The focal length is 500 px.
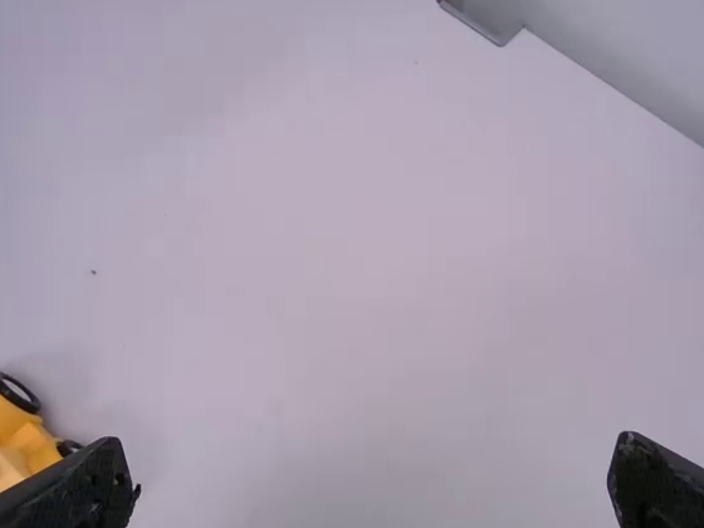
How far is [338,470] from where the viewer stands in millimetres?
240

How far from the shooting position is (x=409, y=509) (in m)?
0.235

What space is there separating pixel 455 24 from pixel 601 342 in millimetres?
252

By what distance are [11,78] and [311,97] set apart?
186mm

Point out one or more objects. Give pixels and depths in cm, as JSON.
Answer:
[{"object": "car", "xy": [0, 425], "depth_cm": 21.8}]

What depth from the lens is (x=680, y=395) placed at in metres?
0.270

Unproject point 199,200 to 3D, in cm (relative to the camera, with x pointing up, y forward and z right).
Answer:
(3.7, 29.3, -8.9)

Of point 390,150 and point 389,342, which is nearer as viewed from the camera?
point 389,342

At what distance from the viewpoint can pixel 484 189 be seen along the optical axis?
1.030 feet

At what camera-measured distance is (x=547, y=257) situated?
0.298m

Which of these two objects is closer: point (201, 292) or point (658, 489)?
point (658, 489)

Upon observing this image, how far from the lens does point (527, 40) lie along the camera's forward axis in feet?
1.218

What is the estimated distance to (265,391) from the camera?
0.253m

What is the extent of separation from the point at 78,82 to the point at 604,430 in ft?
1.235

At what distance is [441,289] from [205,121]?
0.594ft

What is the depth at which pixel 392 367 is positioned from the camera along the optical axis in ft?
0.863

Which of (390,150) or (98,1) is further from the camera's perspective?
(98,1)

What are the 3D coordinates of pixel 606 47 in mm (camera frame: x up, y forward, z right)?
(163, 368, 192)
